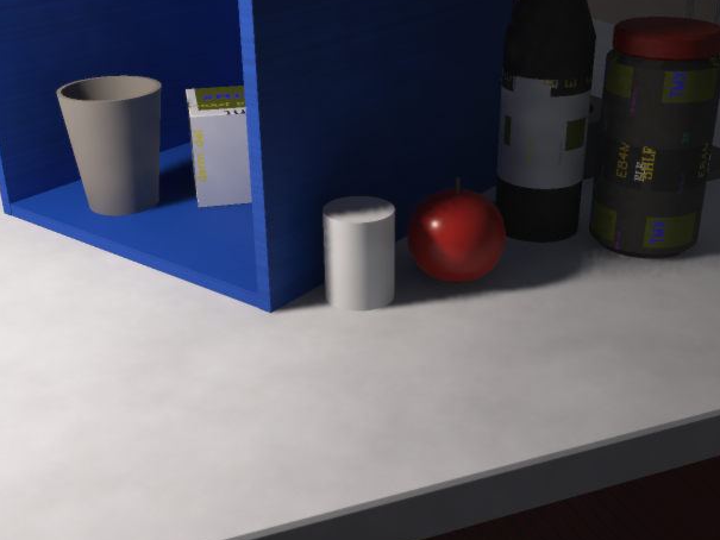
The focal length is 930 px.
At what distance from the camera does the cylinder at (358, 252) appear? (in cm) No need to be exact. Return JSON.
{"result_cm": 55}
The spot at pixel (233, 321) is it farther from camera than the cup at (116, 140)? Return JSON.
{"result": false}
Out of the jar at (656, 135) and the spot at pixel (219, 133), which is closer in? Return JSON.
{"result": "jar at (656, 135)"}
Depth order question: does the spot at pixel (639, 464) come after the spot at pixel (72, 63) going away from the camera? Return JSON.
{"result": false}
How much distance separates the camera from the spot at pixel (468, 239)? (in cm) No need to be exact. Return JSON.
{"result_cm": 56}
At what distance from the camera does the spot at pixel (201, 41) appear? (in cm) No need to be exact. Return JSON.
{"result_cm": 82}
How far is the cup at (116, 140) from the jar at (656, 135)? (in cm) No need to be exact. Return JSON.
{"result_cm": 36}
